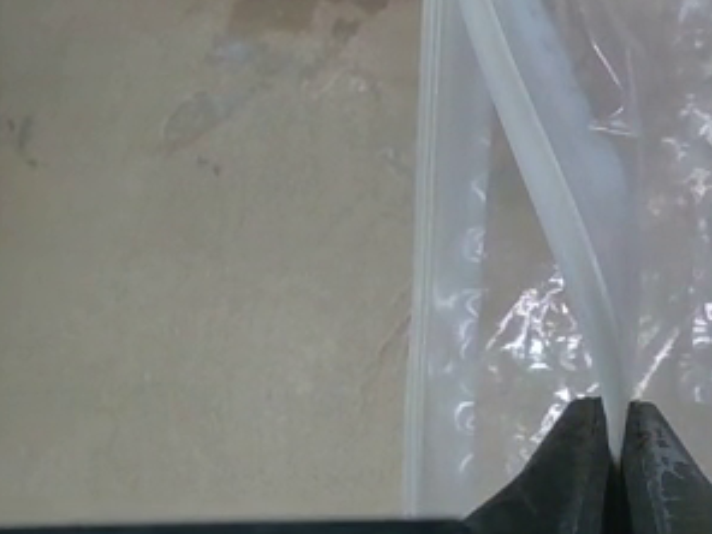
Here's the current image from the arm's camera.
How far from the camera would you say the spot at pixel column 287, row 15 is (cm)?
The camera is 31.4 centimeters from the spot at pixel column 287, row 15.
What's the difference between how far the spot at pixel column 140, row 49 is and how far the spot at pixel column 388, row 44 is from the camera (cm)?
Roughly 4.5 centimeters farther from the camera.
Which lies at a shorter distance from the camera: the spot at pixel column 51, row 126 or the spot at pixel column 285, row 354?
The spot at pixel column 285, row 354 is closer.
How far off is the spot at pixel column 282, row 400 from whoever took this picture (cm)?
That's 30.2 centimeters.
